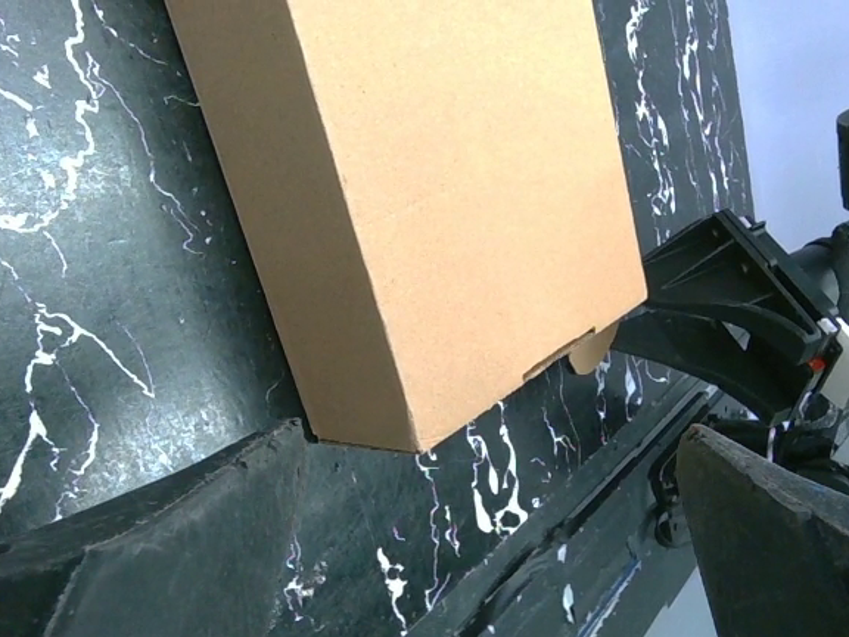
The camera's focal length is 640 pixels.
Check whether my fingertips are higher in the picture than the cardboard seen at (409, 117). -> No.
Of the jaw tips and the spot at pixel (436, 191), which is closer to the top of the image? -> The spot at pixel (436, 191) is nearer the top of the image than the jaw tips.
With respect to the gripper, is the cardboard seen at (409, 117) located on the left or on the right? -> Left, as far as I can tell.
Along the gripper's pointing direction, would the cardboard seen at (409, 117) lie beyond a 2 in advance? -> yes
